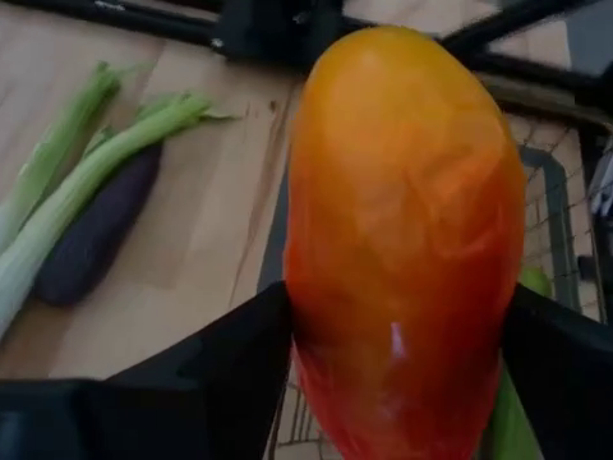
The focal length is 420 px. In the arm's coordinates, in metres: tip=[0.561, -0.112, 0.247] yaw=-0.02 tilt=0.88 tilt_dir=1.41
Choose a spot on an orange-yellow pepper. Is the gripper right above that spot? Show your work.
Orange-yellow pepper: pixel (405, 217)
Where the gripper would land: (401, 306)
Offset right in the picture ≈ -0.008 m
Offset up in the picture ≈ 0.004 m
Picture right, in the arm's axes = (cos(yaw), sin(yaw)) = (cos(-0.02), sin(-0.02)) = (1.000, -0.020)
Picture up, in the arm's axes = (-sin(yaw), cos(yaw)) = (0.020, 1.000)
Move = offset right × picture right + offset up × picture up = -0.008 × (1.000, -0.020) + 0.004 × (0.020, 1.000) = (-0.008, 0.004) m
Goal = tip + move = (0.561, -0.112) + (-0.008, 0.004) = (0.553, -0.108) m
Length of the move = √((-0.008)² + 0.004²) = 0.009 m
Lined up (within 0.02 m)? 0.009 < 0.02, so yes
